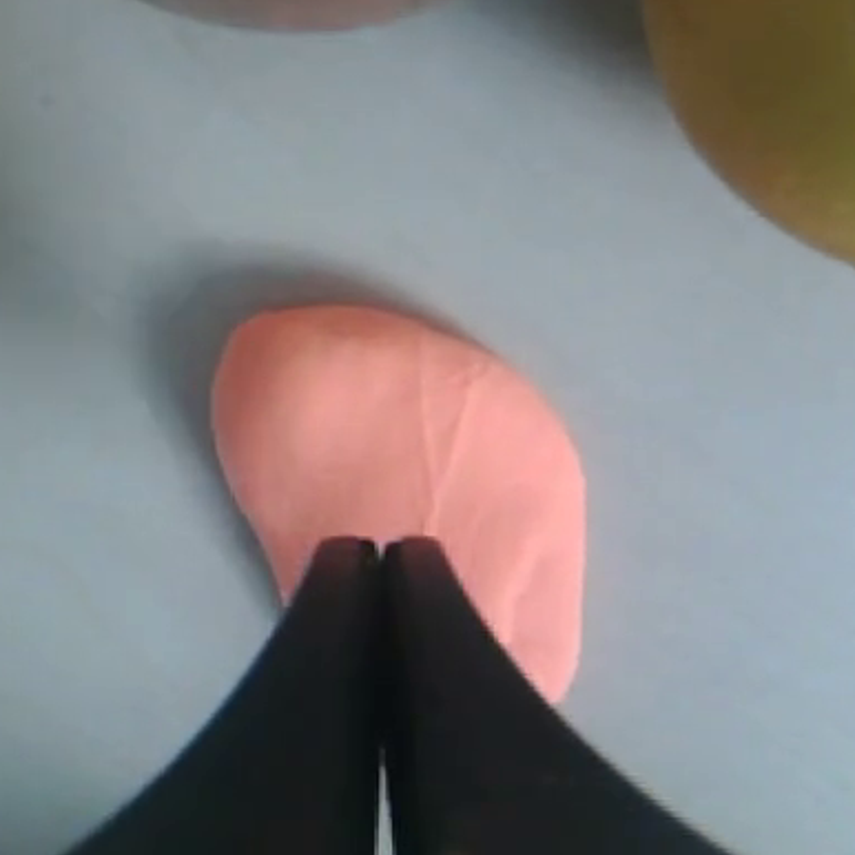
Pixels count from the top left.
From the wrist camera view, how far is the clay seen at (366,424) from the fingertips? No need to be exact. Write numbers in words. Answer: three centimetres
